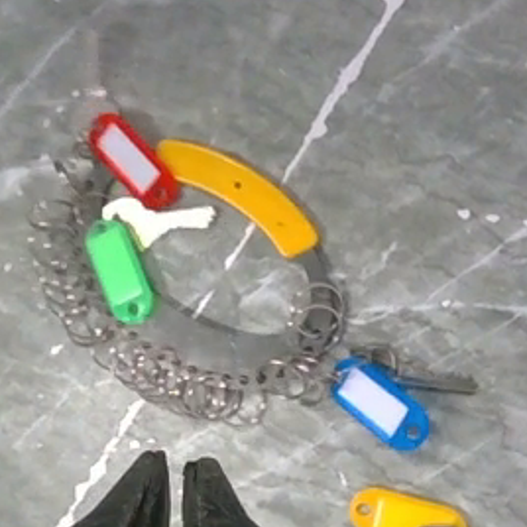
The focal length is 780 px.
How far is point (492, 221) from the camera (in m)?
0.30
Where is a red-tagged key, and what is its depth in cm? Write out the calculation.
Pixel: (120, 148)
Opposite edges: (93, 122), (173, 201)
Size in the image = sqrt((173 - 93)^2 + (201 - 122)^2) = 112 px
Real size ≈ 4.9 cm
Depth = focal length * real size / size in the image = 780 * 4.9 / 112 = 34.1 cm
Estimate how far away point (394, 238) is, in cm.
31.4
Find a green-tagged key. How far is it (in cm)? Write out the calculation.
Pixel: (111, 250)
Opposite edges: (100, 220), (140, 321)
Size in the image = sqrt((140 - 100)^2 + (321 - 220)^2) = 109 px
Real size ≈ 4.9 cm
Depth = focal length * real size / size in the image = 780 * 4.9 / 109 = 35.1 cm
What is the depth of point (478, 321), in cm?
30.7
